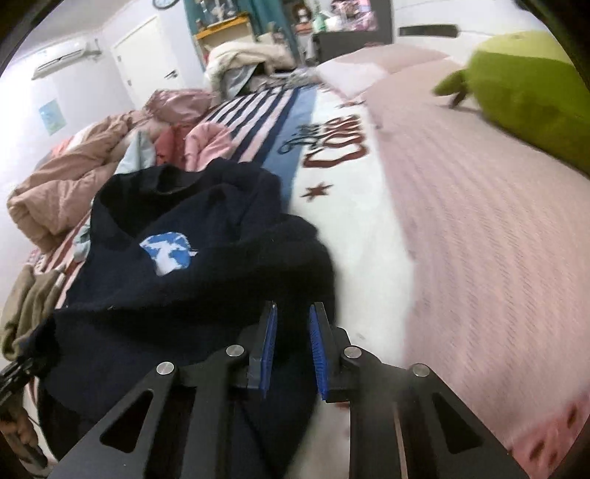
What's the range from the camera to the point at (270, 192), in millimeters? 235 millimeters
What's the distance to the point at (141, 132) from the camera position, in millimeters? 338 millimeters
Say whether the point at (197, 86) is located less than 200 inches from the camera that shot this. Yes
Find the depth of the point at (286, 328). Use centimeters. 15.6 centimeters
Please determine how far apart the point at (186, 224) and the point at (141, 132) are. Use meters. 0.266 meters
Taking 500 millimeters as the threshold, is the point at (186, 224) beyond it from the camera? No
